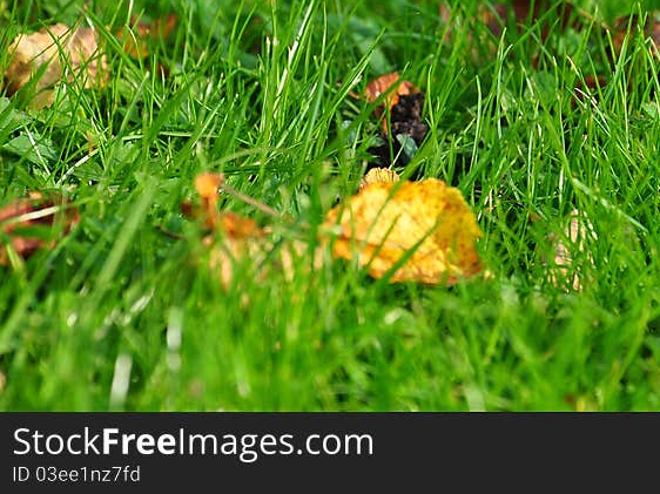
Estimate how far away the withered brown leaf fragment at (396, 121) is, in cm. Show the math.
Edges: (394, 72), (399, 167)
Physical size ≈ 3.2 cm
Apparent size = sqrt((399 - 394)^2 + (167 - 72)^2) = 95 px
Focal length ≈ 4270 px
Distance from the camera = focal length * physical size / apparent size = 4270 * 3.2 / 95 = 143.8 cm
